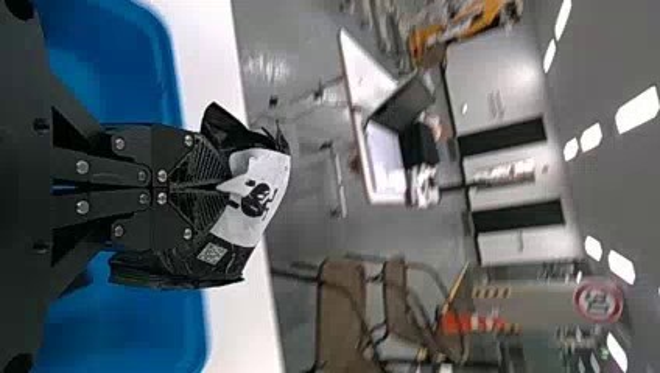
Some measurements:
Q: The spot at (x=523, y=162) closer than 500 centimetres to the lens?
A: no
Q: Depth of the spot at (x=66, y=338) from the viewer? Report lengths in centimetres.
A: Somewhere near 26.2 centimetres.
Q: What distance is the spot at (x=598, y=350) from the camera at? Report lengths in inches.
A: 178.8 inches, roughly.
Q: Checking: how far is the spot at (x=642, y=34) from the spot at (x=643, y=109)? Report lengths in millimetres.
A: Best guess: 825 millimetres.
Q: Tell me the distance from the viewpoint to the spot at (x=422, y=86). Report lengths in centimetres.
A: That's 115.9 centimetres.
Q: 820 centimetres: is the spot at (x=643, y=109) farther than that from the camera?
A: no
